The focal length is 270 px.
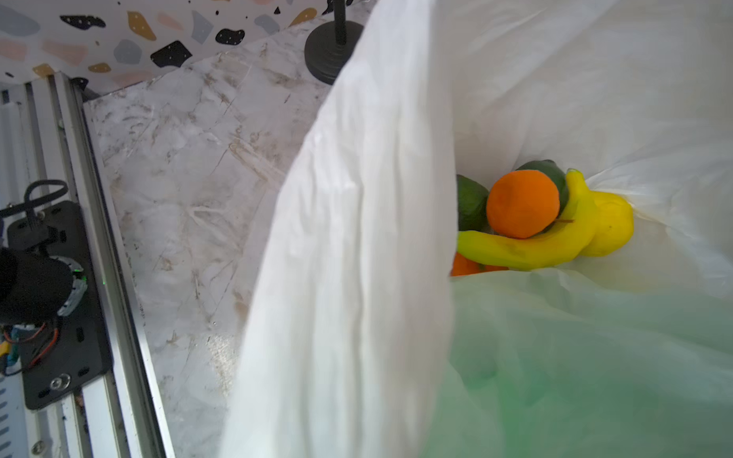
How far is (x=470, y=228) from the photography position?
0.280 metres

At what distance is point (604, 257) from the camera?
0.291 m

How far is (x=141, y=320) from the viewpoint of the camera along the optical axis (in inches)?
11.09

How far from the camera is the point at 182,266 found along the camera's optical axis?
30.1 centimetres

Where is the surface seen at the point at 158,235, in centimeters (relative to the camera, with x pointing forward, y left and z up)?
(31.2, 24.8, -0.7)

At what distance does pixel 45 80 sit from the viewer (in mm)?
373

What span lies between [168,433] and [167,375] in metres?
0.048

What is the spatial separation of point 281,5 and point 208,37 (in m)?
0.133

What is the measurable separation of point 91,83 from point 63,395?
16.66 inches

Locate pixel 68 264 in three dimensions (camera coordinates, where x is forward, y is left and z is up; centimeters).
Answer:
(27.9, 32.1, -3.6)

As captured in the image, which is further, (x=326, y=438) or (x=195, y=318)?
(x=195, y=318)

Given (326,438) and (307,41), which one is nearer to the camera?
(326,438)

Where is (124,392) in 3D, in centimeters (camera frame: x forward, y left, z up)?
(25.7, 23.9, -15.0)

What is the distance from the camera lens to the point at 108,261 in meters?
0.299

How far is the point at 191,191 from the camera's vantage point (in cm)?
33.1

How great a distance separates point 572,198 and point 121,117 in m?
0.568

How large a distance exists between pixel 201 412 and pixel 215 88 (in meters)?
0.388

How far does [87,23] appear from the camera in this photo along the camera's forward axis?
35.8 centimetres

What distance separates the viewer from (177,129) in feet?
1.183

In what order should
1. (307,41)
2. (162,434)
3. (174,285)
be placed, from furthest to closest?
(307,41) → (174,285) → (162,434)

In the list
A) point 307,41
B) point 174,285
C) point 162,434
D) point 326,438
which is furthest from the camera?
point 307,41

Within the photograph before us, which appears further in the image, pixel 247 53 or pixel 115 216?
pixel 247 53
